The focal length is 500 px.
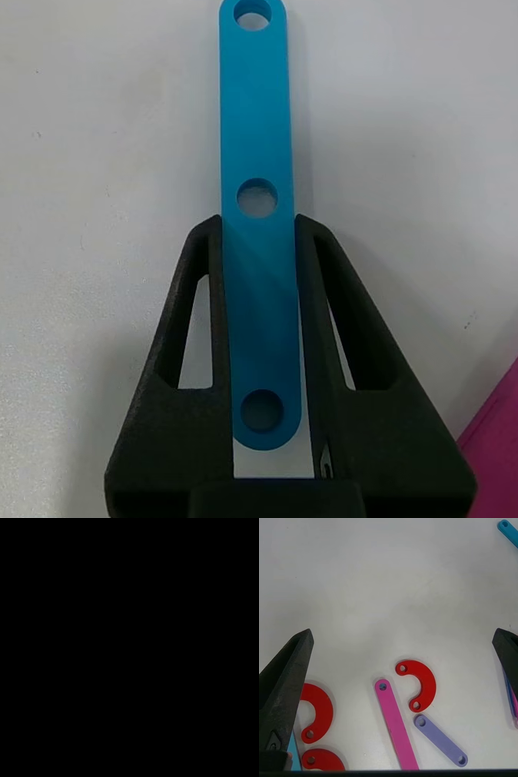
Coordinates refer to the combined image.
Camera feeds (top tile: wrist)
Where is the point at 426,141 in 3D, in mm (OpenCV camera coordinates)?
(40, -28, 123)

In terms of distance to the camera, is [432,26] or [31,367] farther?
[432,26]

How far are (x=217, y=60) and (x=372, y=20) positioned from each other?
1.57 inches

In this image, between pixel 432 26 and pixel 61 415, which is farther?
pixel 432 26

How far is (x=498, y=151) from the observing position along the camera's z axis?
125 millimetres

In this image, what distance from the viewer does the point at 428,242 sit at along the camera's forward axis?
120 millimetres

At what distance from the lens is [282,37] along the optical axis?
0.117 meters

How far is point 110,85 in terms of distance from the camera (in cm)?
11.7

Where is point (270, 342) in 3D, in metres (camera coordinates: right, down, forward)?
(0.002, 0.018, 0.110)

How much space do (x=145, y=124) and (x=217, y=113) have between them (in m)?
0.017

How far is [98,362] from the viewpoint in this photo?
108 mm

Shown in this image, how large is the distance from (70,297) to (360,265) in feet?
0.217

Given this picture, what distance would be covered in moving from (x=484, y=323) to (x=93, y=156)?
0.098 meters

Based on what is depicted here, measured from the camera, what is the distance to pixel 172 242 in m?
0.114

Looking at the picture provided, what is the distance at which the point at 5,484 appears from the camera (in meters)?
0.102

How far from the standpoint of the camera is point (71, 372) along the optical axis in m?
0.107
